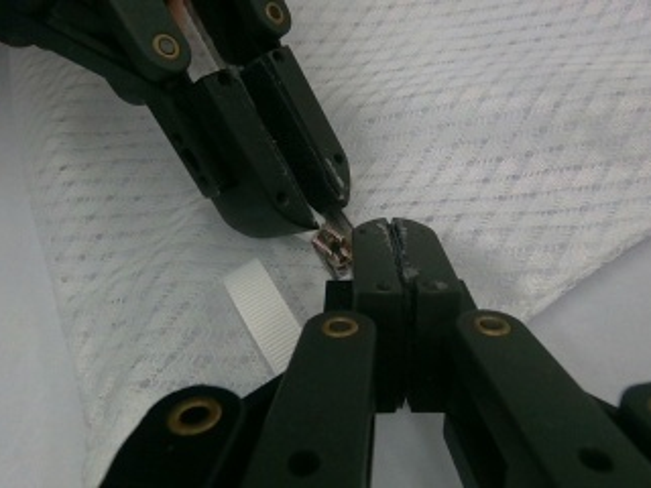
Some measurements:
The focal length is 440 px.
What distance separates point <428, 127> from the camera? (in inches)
5.1 in
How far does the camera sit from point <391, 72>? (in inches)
5.6 in
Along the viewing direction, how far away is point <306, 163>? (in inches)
4.4 in
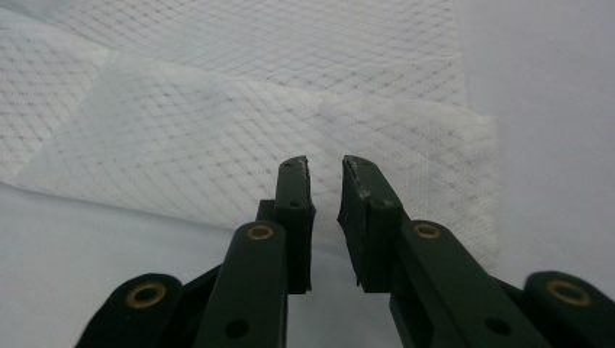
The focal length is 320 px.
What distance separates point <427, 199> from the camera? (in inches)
4.8 in
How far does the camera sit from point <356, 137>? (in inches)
5.4 in
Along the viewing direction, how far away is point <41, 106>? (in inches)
6.9 in
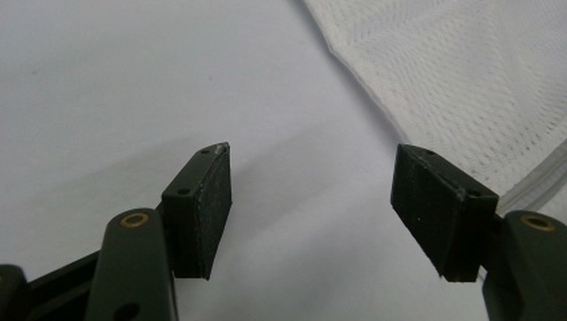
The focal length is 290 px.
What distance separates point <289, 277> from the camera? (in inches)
5.0 in
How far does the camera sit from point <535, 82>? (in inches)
8.4 in
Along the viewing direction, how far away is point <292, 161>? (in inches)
5.5 in
